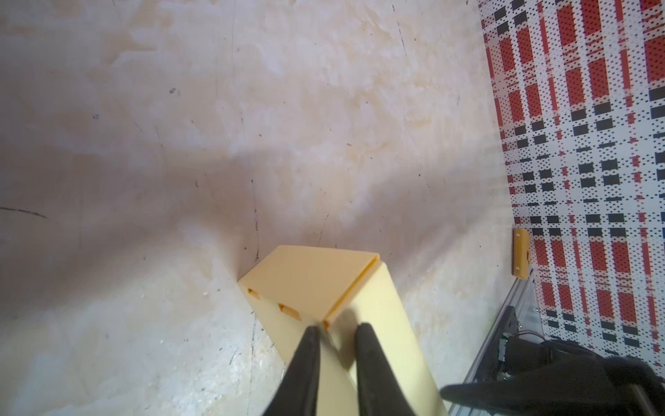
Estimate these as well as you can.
Prompt: What distance is the spot at <192, 395> from the camera at (cm)? Number only.
Response: 14.4

Prompt: What distance is the table at <324, 107> from the camera at (cm)? Number only.
Response: 22.5

Prompt: What distance is the paper box at <316, 277> from the camera at (cm)? Number only.
Response: 11.6

Prompt: What distance is the spot at <529, 353> from the camera at (cm)? Number only.
Response: 39.0

Prompt: What distance is the spot at <363, 136> from the camera at (cm)? Number only.
Response: 25.7

Prompt: What distance is the spot at <206, 196> from the camera at (cm)? Number only.
Response: 15.6

